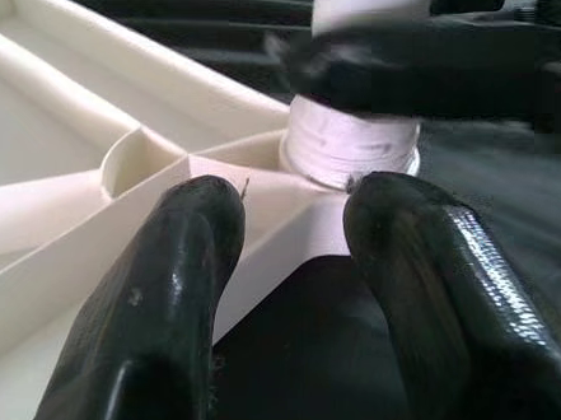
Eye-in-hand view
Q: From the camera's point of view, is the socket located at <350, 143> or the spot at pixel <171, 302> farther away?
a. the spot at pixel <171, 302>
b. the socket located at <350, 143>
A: b. the socket located at <350, 143>
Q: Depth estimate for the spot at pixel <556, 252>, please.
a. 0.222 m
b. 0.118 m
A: a. 0.222 m
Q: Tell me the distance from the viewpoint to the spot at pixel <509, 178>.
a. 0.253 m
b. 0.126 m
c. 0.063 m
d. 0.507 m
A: a. 0.253 m
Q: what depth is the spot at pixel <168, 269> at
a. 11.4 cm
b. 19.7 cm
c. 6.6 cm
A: c. 6.6 cm
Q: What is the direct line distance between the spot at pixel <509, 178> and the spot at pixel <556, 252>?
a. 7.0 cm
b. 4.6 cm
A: b. 4.6 cm
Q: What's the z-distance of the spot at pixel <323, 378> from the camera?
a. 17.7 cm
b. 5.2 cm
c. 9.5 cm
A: a. 17.7 cm
